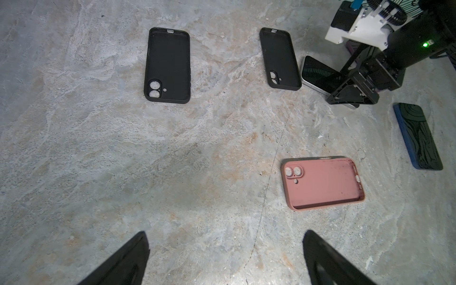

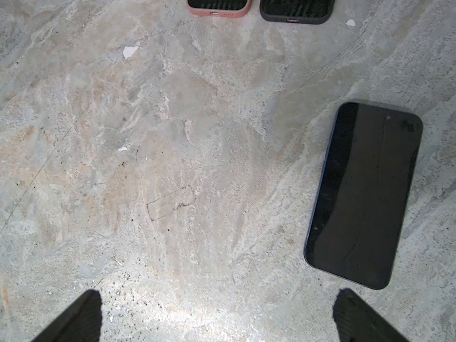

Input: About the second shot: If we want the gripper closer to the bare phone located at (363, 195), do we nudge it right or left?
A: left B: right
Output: B
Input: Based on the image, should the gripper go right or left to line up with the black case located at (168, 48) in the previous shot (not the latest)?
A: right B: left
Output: B
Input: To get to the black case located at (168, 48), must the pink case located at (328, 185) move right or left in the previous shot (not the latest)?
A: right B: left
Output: B
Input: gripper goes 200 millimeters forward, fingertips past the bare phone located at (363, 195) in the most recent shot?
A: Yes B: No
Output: A
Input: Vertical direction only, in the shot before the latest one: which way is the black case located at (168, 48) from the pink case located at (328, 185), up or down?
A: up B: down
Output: A
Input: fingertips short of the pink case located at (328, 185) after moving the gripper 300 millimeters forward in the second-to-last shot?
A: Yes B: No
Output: B
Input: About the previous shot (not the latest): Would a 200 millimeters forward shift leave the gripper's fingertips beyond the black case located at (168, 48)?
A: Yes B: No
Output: B
